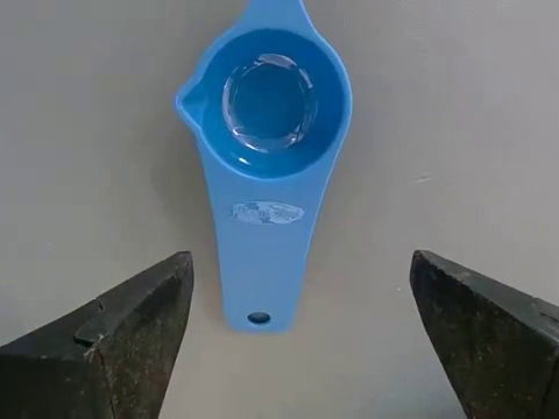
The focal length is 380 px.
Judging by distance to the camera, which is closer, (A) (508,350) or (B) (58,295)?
(A) (508,350)

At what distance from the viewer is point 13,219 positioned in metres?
0.169

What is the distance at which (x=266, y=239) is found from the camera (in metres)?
0.158

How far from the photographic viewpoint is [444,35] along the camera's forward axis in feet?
0.502

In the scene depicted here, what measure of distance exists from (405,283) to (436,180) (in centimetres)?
5.2

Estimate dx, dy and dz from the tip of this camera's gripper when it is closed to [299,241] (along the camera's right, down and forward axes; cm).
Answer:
(-0.1, -0.5, 5.2)

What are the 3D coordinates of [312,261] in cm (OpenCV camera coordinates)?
(1.6, 2.5, 18.0)

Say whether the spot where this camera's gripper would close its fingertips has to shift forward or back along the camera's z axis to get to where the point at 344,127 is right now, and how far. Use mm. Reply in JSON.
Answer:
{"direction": "forward", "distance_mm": 32}

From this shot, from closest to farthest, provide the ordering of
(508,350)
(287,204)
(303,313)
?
1. (508,350)
2. (287,204)
3. (303,313)

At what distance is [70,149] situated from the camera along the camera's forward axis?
0.530ft

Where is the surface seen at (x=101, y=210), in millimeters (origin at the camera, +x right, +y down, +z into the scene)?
(-80, 0, 170)

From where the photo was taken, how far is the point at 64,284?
0.179 m

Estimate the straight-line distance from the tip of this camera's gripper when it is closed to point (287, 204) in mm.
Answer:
48

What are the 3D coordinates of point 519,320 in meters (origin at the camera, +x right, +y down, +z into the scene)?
(0.042, 0.019, 0.066)

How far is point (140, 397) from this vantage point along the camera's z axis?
7.3 centimetres

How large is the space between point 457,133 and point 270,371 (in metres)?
0.147

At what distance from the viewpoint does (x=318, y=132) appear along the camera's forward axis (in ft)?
0.482

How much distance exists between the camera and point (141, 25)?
14.8cm

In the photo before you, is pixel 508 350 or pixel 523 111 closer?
pixel 508 350

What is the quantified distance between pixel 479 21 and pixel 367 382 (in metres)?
0.178

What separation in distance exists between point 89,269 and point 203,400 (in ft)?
0.302

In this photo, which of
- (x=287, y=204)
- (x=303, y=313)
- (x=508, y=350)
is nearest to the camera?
(x=508, y=350)

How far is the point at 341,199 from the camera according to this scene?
172mm

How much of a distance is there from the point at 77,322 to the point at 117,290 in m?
0.014

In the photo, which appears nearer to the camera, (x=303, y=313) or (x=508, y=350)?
(x=508, y=350)

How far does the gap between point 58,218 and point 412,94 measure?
0.543 ft

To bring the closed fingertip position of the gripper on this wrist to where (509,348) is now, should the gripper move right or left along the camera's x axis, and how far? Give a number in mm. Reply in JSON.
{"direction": "right", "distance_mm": 32}
